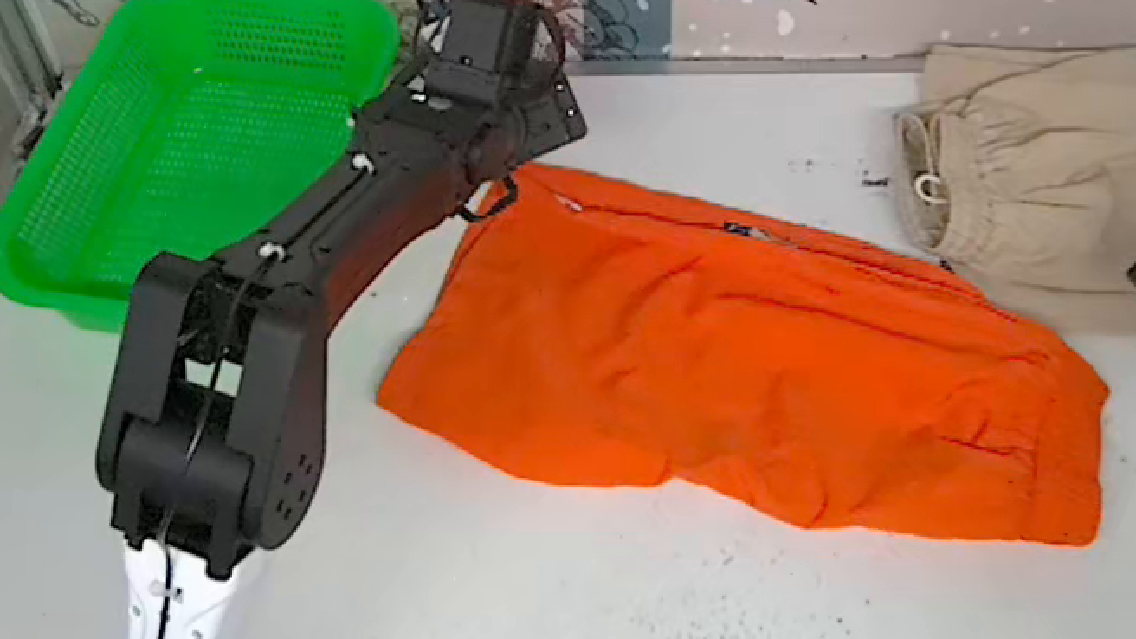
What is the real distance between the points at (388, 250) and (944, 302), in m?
0.511
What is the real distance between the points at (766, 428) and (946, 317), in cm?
17.8
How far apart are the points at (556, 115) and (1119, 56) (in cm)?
61.1
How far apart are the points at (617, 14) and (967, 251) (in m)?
0.408
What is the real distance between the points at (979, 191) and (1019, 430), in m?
0.221
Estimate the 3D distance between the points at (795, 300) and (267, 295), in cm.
56.7
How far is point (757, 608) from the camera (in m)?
0.893
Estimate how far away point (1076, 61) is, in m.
1.207
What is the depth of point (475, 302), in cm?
106.0
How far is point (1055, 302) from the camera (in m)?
1.033
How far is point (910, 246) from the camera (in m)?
1.089
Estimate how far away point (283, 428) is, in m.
0.577
